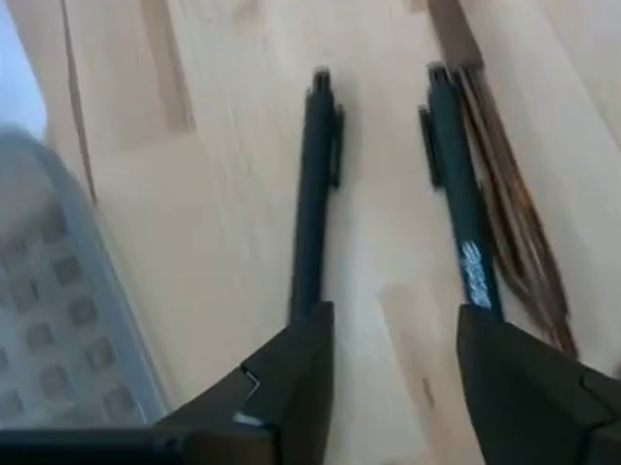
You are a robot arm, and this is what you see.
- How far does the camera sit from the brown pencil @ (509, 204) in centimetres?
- 14.8 centimeters
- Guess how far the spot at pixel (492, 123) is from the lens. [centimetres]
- 15.8 centimeters
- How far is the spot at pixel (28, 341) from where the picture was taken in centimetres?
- 17.3 centimeters
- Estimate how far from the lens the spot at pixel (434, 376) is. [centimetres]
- 14.2 centimeters
